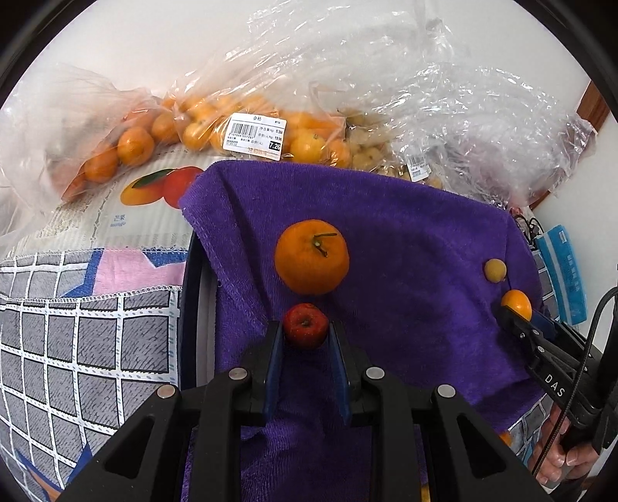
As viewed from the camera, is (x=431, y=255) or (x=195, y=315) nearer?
(x=195, y=315)

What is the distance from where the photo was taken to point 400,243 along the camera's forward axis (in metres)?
0.18

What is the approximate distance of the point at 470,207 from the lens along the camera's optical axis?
18.9 centimetres

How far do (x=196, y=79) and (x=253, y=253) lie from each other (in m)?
0.18

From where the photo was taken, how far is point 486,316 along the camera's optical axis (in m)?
0.17

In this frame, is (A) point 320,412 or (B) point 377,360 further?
(B) point 377,360

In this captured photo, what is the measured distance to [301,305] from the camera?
0.12 m

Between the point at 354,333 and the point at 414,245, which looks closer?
the point at 354,333

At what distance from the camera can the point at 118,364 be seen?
0.335 feet

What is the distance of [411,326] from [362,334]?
1.50 inches

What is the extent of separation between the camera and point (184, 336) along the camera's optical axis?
97 millimetres

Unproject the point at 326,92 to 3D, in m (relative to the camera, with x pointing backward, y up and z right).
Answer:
(-0.176, 0.162, 0.020)

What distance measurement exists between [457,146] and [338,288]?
0.602 feet

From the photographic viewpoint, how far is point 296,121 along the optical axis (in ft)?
0.59

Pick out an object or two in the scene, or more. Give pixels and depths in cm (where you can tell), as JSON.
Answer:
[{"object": "orange kumquat", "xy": [516, 304]}, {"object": "purple towel", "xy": [406, 239], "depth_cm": 18.4}, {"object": "small yellow-green fruit", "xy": [495, 270], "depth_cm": 17.7}, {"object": "stemmed mandarin", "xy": [312, 257], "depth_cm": 12.1}, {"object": "small red fruit", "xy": [306, 325], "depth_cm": 11.5}]

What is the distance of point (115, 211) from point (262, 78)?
0.17 m

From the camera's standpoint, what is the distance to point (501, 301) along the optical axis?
0.18m

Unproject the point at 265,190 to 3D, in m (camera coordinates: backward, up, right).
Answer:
(-0.152, 0.052, -0.027)
